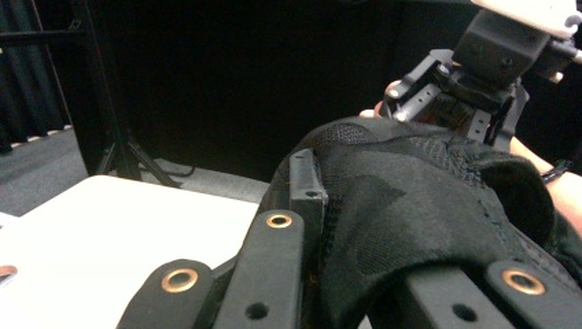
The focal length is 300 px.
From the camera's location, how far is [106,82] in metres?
1.190

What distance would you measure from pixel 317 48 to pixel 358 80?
0.634 feet

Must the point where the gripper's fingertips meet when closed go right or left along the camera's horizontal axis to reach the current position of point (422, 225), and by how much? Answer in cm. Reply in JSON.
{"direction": "right", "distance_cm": 1.8}

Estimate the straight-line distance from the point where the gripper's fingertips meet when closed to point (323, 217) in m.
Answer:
0.034

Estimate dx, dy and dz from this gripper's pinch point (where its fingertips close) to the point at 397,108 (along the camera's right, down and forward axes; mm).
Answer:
(64, -45, 94)

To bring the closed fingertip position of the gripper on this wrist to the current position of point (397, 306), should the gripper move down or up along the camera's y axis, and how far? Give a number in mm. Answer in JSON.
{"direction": "down", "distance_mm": 23}

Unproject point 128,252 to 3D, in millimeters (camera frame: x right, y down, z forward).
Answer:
(-222, 123, 407)

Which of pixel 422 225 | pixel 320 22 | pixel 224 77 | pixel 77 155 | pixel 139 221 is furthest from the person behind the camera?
pixel 77 155

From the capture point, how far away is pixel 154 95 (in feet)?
4.854

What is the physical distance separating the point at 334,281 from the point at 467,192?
4.0 centimetres

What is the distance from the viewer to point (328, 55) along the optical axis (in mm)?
1102

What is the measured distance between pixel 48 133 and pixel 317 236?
2647 millimetres

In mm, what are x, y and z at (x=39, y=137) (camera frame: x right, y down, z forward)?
(-1742, -184, 2048)

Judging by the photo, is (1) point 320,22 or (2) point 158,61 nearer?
(1) point 320,22

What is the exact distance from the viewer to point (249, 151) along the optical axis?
4.705ft

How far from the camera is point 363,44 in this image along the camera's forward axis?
1.044 m

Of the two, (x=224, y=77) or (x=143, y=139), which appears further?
(x=143, y=139)

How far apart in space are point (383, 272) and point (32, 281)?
1.513ft

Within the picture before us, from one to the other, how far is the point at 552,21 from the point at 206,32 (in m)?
1.269

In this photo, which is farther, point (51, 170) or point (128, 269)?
point (51, 170)

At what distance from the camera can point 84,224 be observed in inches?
17.91

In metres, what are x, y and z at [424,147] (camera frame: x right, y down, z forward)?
(0.037, -0.005, 0.082)

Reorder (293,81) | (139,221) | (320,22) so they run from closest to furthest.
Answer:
1. (139,221)
2. (320,22)
3. (293,81)

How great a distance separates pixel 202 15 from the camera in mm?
1211

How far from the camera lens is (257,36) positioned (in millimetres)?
1167

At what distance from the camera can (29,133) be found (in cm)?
196.1

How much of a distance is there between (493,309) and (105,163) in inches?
62.29
